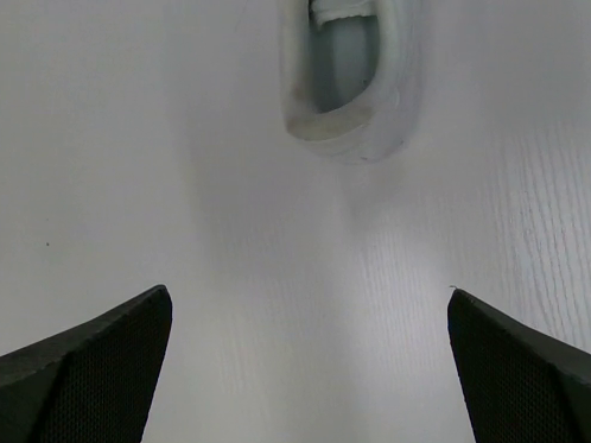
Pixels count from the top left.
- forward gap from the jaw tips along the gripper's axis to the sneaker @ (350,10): 176 millimeters.
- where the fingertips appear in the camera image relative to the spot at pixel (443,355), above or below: Above.
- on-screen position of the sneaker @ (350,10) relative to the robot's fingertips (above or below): Above.
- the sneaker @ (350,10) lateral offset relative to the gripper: 21 millimeters right.
